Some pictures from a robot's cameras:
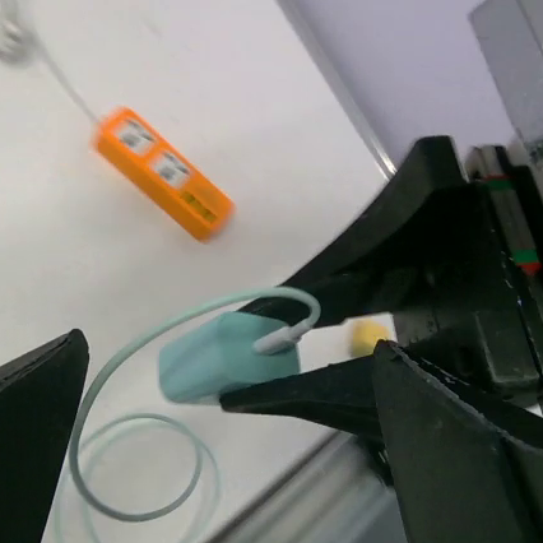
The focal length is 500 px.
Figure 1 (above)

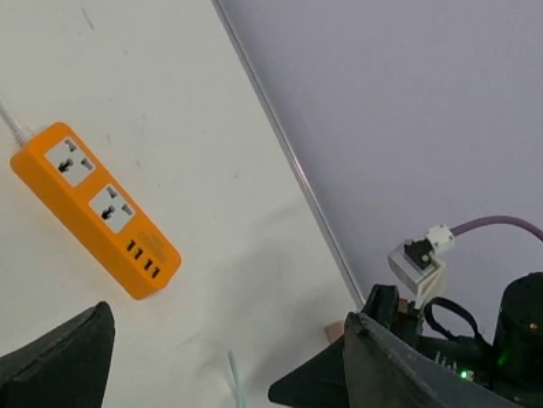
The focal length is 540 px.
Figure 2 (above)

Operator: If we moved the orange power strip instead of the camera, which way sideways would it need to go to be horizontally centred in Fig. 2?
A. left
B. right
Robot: B
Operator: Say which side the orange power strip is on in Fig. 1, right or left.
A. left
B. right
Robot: A
